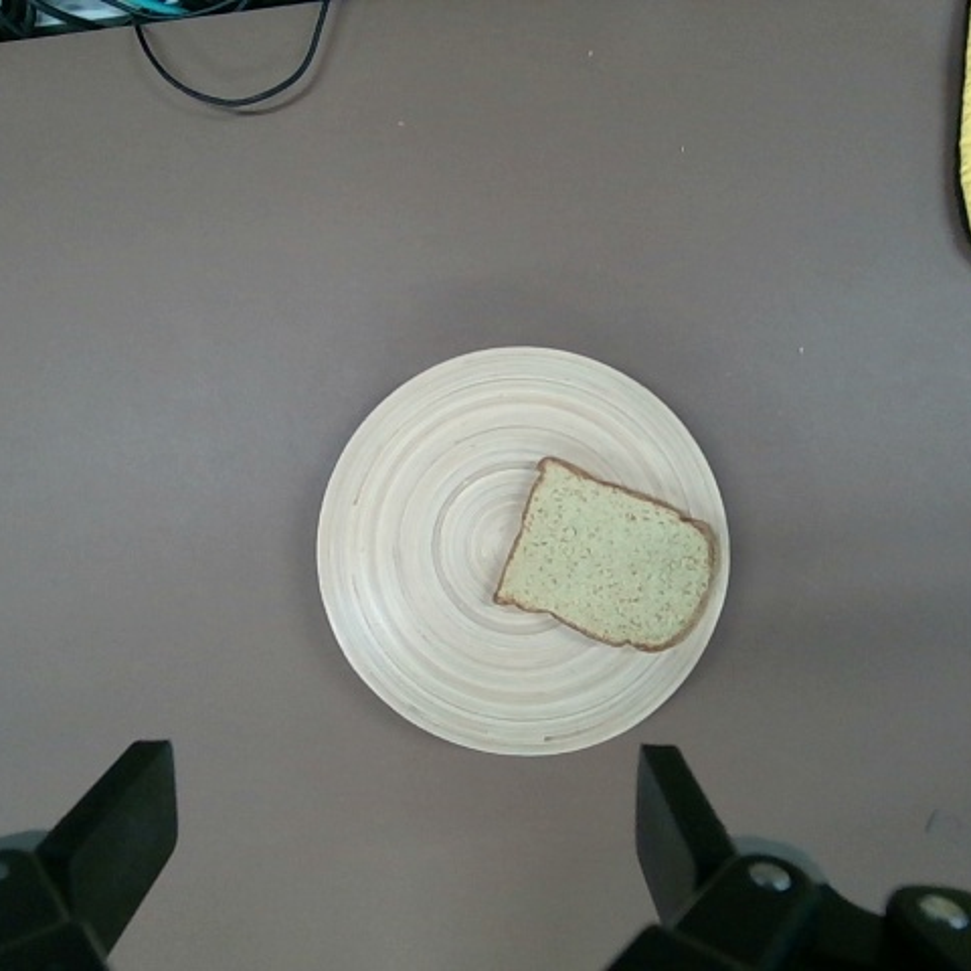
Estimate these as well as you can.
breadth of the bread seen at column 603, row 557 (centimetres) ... 14.2
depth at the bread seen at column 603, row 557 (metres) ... 0.574
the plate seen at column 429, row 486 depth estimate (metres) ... 0.604
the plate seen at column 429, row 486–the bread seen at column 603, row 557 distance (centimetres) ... 14.1
